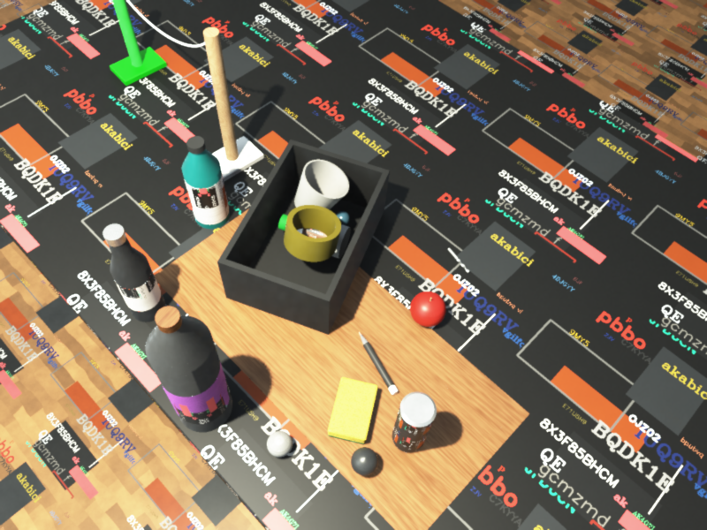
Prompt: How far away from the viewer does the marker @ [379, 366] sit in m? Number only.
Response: 1.09

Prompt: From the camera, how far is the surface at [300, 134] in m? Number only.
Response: 1.39

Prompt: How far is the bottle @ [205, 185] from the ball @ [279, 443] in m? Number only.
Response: 0.47

